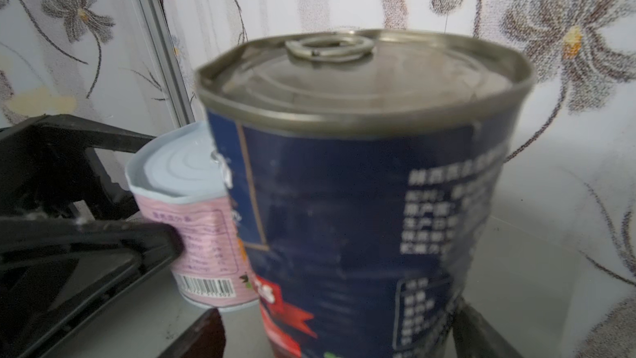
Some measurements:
Q: Is the gap between the fingertips and the tomato can smaller than 10 centimetres? Yes or no?
A: Yes
